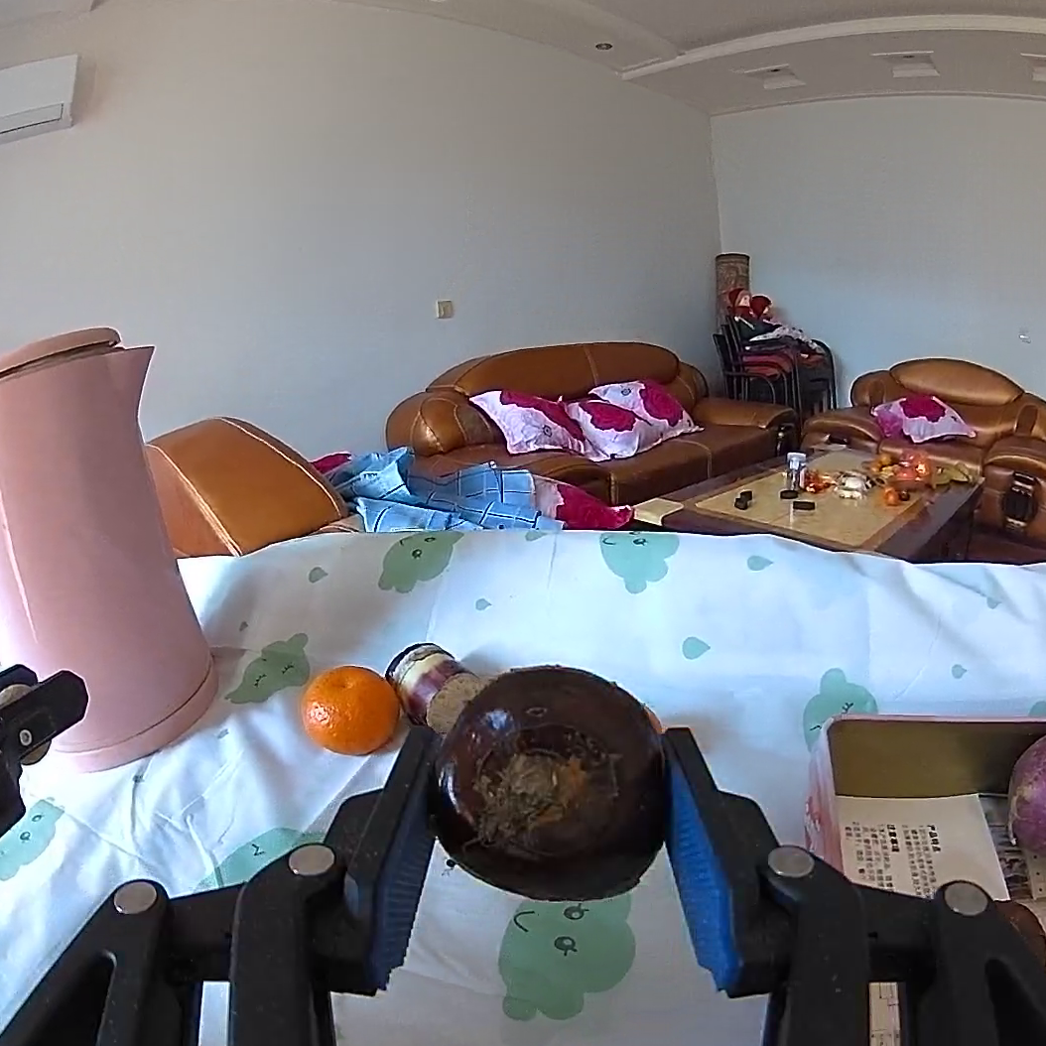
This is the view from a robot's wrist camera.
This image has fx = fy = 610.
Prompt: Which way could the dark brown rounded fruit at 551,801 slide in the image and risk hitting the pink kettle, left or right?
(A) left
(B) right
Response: A

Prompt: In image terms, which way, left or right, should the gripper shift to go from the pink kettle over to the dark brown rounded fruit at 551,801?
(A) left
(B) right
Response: B

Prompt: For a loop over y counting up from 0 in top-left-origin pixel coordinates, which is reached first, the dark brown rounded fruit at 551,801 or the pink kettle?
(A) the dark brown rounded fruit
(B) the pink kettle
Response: B

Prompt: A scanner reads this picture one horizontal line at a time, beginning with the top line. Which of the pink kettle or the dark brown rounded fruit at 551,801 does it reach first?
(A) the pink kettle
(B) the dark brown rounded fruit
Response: A

